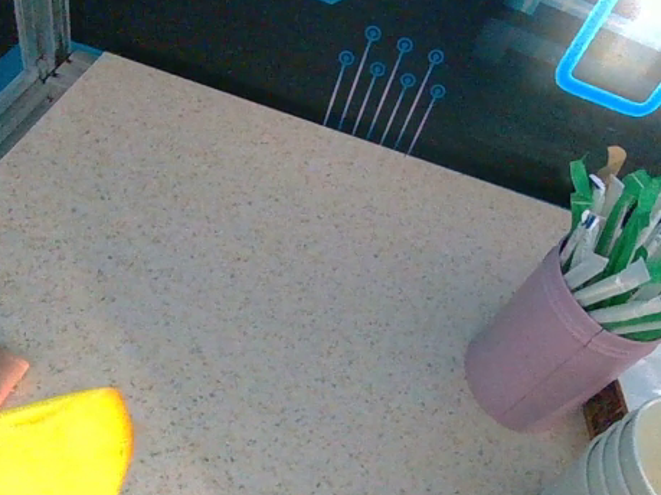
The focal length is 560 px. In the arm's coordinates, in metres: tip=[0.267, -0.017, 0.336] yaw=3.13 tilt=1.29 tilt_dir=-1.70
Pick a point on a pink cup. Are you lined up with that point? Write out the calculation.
Pink cup: at (550, 361)
Spot straight below the gripper: below the image
Error right in the image ≈ 0.200 m
Error up in the image ≈ 0.181 m
Image right, in the arm's axes = (cos(yaw), sin(yaw)) = (cos(3.13), sin(3.13)) = (-1.000, 0.012)
Image up, in the arm's axes = (-sin(yaw), cos(yaw)) = (-0.012, -1.000)
Move = error right × image right + error up × image up = 0.200 × (-1.000, 0.012) + 0.181 × (-0.012, -1.000) = (-0.202, -0.179) m
Target = tip + move = (0.267, -0.017) + (-0.202, -0.179) = (0.065, -0.196) m
Length of the move = √((-0.202)² + (-0.179)²) = 0.270 m
Lined up (within 0.02 m)? 0.270 ≥ 0.02, so no
